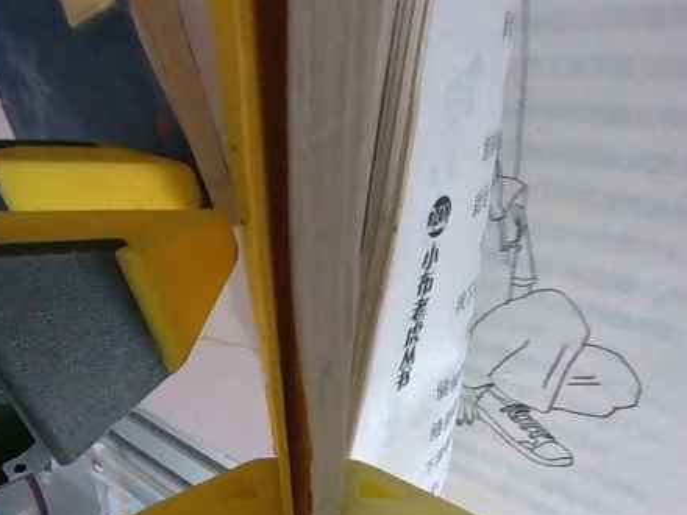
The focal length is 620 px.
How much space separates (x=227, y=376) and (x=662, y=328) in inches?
6.63

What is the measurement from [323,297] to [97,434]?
104 mm

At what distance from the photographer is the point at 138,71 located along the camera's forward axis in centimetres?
19.6

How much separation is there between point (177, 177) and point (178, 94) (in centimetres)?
2.6

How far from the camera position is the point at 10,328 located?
125 millimetres

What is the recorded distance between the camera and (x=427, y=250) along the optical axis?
132mm

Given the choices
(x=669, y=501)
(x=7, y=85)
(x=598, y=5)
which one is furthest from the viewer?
(x=7, y=85)

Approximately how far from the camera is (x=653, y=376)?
0.459ft

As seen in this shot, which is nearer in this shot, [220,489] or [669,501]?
[220,489]

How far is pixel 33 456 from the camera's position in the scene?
0.144 metres

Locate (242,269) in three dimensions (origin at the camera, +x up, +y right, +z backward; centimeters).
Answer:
(-0.4, -3.6, -21.7)

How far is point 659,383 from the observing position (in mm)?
140

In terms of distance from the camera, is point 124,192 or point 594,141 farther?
point 124,192

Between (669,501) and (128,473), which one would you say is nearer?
(669,501)

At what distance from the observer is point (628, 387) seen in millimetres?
144

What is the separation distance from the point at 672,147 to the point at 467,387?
0.083 m

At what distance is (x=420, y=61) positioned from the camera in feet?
0.357

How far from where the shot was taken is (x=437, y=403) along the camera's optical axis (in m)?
0.165

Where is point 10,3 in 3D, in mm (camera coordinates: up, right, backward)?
(99, -130, -231)

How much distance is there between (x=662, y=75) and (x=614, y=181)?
0.072ft

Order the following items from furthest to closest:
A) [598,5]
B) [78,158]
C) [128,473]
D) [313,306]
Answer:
[128,473] → [78,158] → [598,5] → [313,306]

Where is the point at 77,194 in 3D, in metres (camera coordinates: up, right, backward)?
(0.020, -0.084, -0.187)

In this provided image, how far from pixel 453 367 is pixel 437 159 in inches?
2.52
